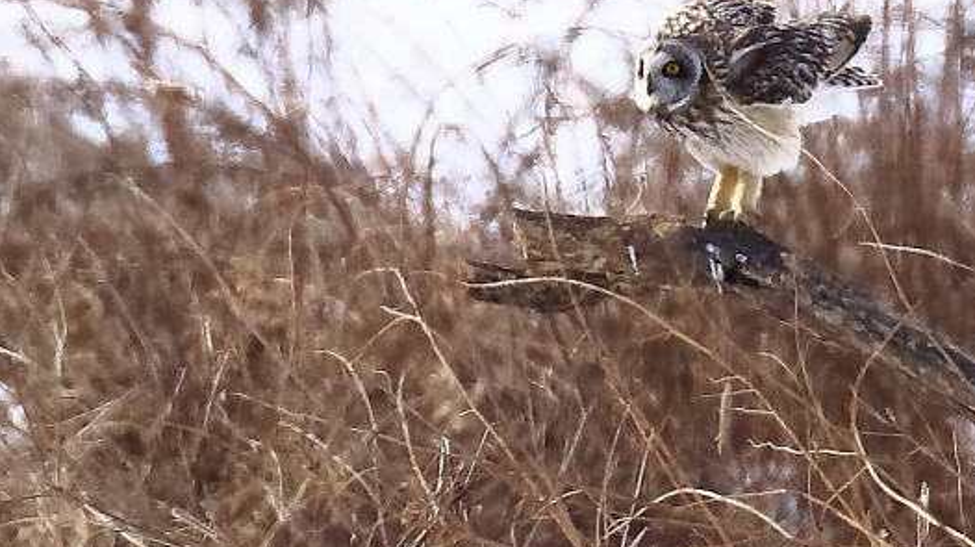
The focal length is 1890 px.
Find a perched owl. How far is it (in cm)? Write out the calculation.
Position in the image: (747, 88)
Edge pixels: (660, 125), (868, 36)
Size in pixels = √((868 - 660)² + (125 - 36)²) = 226 px
Physical size ≈ 32.5 cm
Distance from the camera = focal length · physical size / size in pixels = 1890 · 32.5 / 226 = 271.8 cm
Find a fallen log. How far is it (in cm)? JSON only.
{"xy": [790, 299], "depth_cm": 261.7}
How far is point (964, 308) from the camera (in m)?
2.919
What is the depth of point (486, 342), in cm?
282.1
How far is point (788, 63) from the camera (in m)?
2.716
